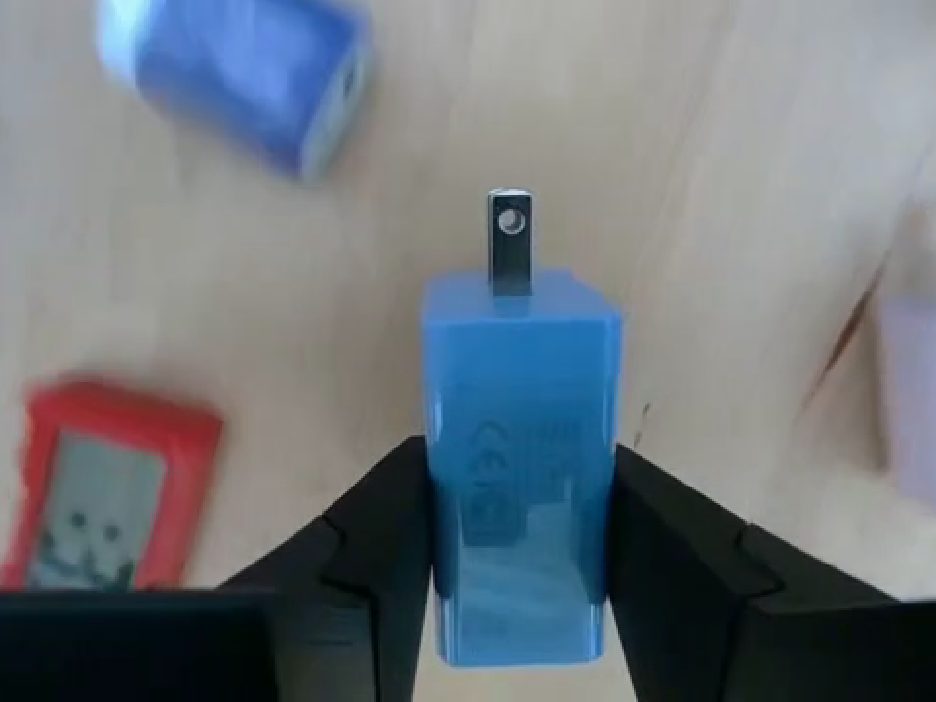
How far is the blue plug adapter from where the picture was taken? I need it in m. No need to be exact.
0.09 meters
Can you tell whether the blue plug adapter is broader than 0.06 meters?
no
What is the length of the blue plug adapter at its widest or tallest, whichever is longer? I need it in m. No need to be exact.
0.07 meters
